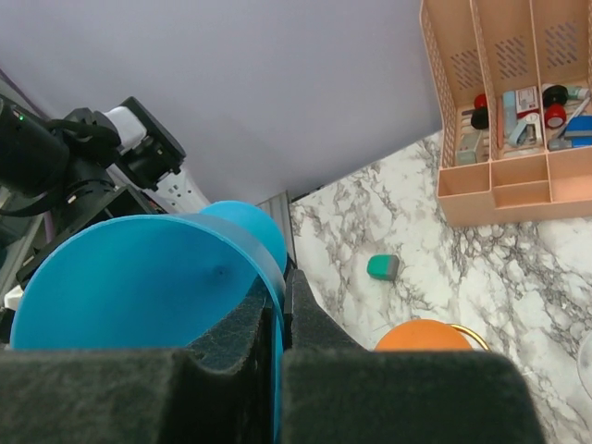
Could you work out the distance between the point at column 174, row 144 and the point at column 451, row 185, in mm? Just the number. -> 472
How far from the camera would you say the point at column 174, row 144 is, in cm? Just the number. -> 63.7
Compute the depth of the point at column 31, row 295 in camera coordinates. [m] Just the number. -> 0.132
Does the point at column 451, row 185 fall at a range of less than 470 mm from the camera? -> Nope
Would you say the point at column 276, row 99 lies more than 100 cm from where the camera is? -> Nope
